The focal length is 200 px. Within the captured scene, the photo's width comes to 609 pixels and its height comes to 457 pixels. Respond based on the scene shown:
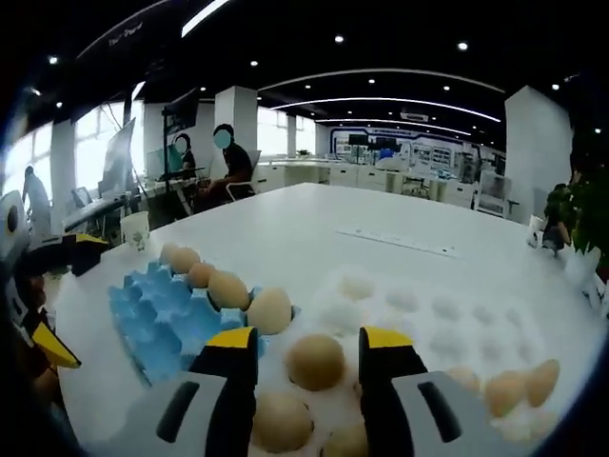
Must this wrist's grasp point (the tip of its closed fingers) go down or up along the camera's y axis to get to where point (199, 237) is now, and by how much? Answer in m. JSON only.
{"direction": "up", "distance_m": 0.052}

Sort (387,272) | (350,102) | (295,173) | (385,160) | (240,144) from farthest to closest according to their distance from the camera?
(350,102), (240,144), (295,173), (385,160), (387,272)

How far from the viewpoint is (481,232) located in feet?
1.455

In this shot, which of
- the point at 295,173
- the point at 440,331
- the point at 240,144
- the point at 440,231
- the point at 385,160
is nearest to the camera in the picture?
the point at 440,331

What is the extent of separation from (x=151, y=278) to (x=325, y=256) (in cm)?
28.3

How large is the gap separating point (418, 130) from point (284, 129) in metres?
4.649

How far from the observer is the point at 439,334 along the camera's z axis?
5.40 inches

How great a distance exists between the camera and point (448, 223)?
0.512 metres

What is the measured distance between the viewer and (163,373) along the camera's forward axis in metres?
0.095

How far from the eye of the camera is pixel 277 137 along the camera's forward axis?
19.420 ft

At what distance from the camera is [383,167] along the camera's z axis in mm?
2512

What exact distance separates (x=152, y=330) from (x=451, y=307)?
30.1 cm

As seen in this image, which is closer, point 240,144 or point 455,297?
point 455,297

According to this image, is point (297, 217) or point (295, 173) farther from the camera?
point (295, 173)

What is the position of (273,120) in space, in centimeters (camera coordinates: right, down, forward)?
(-111.0, -375.4, 568.2)

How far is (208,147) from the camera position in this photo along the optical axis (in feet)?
14.623

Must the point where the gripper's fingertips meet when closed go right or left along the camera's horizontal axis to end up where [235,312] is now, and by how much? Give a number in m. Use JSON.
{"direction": "left", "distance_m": 0.076}

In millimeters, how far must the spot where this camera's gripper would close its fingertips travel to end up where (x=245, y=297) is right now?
94

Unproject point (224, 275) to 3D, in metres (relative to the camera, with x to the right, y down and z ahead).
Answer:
(-0.085, 0.040, 0.188)

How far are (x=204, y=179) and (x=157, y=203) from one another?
65.2cm

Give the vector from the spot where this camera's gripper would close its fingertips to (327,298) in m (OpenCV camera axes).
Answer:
(0.009, 0.007, 0.068)

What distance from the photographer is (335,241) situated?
1.323ft

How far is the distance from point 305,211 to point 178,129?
155.6 cm

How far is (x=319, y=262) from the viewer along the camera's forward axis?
332mm

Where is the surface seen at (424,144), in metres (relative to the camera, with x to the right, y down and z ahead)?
(4.050, -3.184, 5.572)

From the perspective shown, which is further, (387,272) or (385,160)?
(385,160)

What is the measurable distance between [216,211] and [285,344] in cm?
57.8
